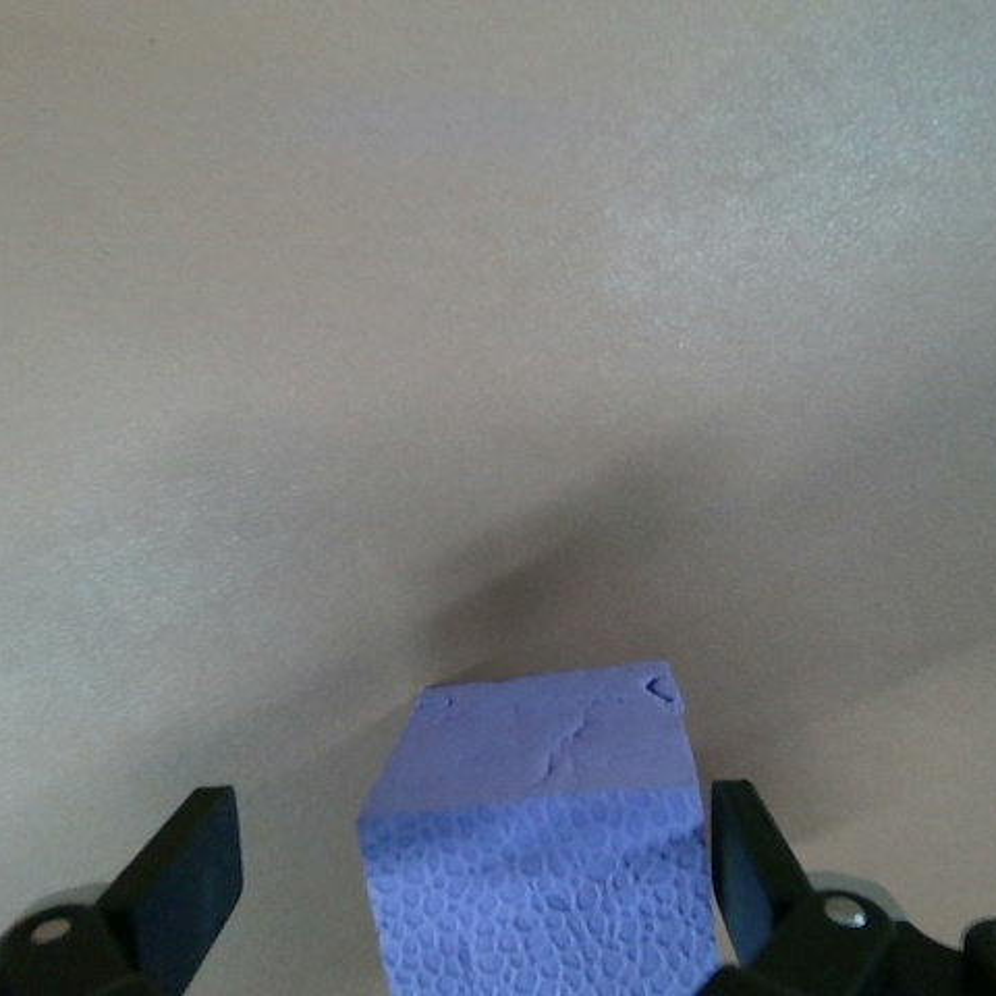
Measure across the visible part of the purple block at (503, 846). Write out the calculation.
Real size ≈ 5.7 cm
Endpoints: (365, 863), (703, 823)
Size in pixels = √((703 − 365)² + (863 − 823)²) = 340 px
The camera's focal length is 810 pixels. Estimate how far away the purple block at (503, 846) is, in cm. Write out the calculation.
Depth = focal length × real size ÷ size in pixels = 810 × 5.7 ÷ 340 = 13.6 cm
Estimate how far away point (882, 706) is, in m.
0.19
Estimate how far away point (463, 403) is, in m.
0.18
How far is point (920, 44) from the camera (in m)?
0.16
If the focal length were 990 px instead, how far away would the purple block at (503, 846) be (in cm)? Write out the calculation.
Depth = focal length × real size ÷ size in pixels = 990 × 5.7 ÷ 340 = 16.6 cm
